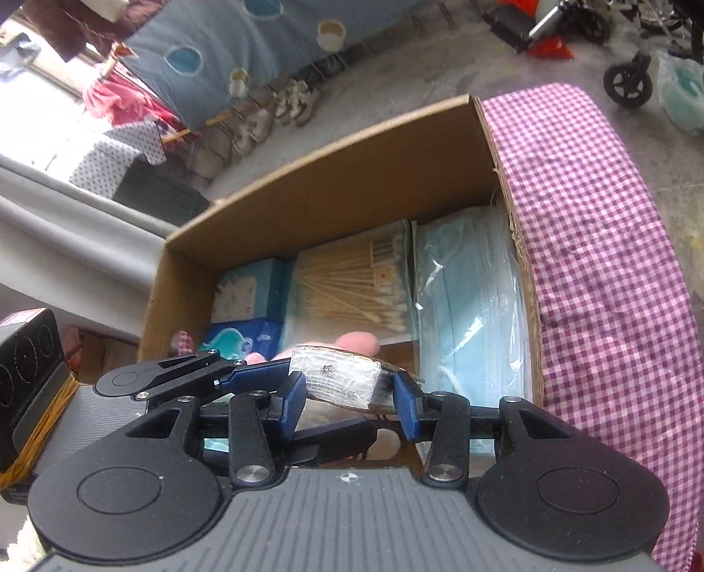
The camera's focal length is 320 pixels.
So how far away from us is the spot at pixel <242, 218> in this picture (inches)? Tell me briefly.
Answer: 11.5 inches.
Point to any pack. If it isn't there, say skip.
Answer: <341, 379>
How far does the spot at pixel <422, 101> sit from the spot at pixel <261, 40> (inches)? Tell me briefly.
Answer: Around 32.7 inches.
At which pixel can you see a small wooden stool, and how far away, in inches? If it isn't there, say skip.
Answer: skip
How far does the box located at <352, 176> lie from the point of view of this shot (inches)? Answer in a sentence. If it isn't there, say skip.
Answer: It's about 9.2 inches away.
